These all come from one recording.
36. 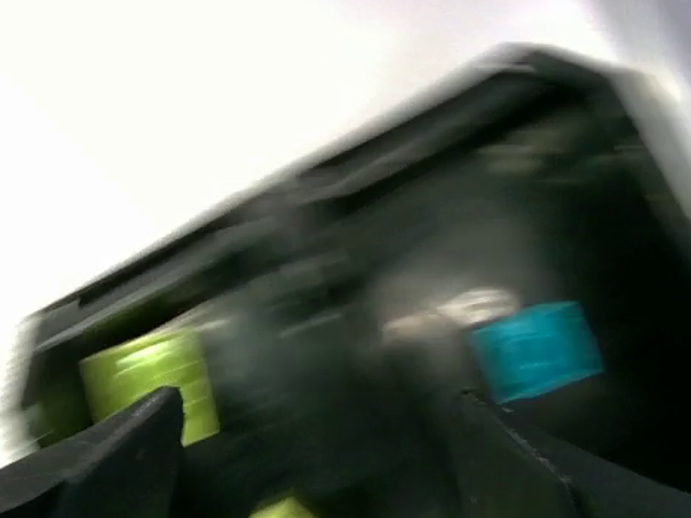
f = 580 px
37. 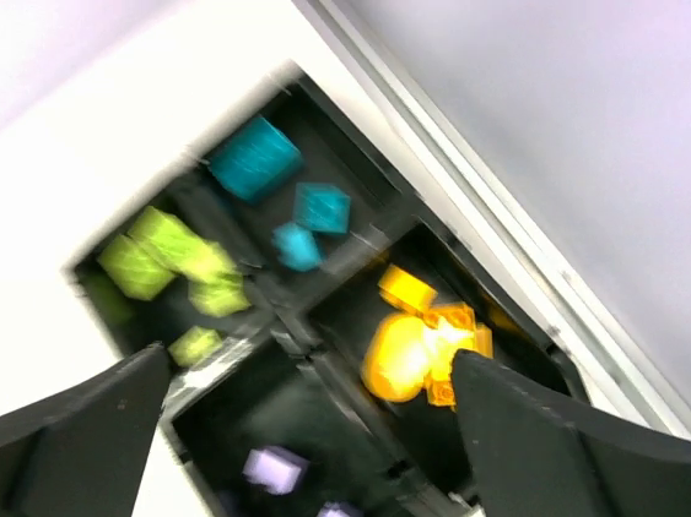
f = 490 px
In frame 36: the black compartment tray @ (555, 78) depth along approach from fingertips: 4.9 inches
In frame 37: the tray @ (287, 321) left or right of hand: Left
